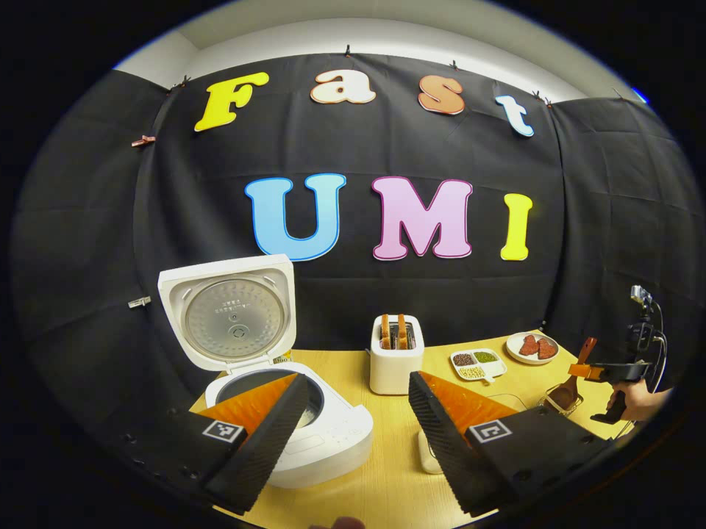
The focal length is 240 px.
From where the picture was taken, the plate at 532,347 is about twenty-three inches away.
As far as I can tell, the white toaster at 396,356 is nineteen inches from the camera.
The depth of the spot at pixel 348,172 exceeds that of the rice cooker at 318,433 by nineteen inches.
The white toaster at 396,356 and the plate at 532,347 sit about twenty-one inches from each other.
Of the spot at pixel 398,386 and the spot at pixel 193,162, the more distant from the viewpoint is the spot at pixel 193,162.
Seen from the camera, of the spot at pixel 492,365 and the spot at pixel 155,247 the further one is the spot at pixel 155,247.
Of the spot at pixel 165,289 and the spot at pixel 475,402, the more distant from the viewpoint is the spot at pixel 165,289.
